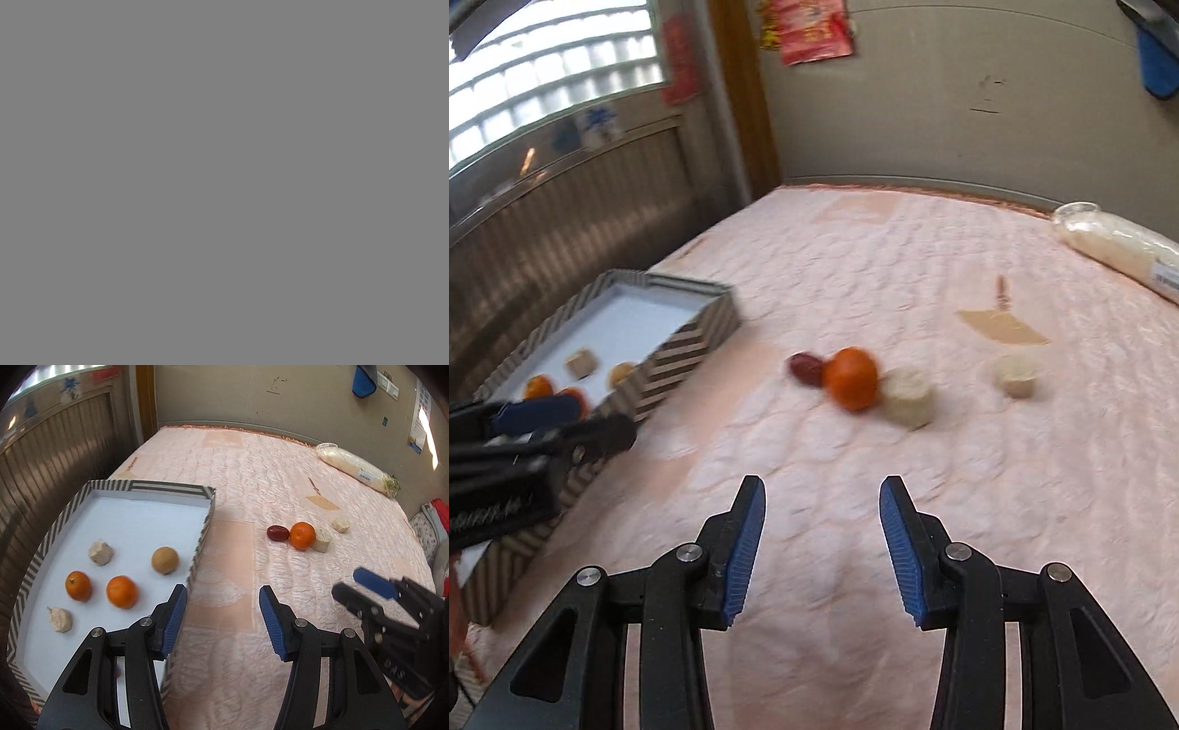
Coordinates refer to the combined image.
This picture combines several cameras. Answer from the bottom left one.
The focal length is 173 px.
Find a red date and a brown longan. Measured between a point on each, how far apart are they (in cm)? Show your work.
Red date: at (277, 533), depth ≈ 19.9 cm
Brown longan: at (165, 560), depth ≈ 15.7 cm
Difference across the image ≈ 12.3 cm
Depth difference = 19.9 - 15.7 = 4.2 cm
Total distance = √(difference across the image² + depth difference²) = √(12.3² + 4.2²) = 13.0 cm
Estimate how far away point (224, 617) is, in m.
0.154
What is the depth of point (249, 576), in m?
0.180
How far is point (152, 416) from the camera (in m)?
0.509
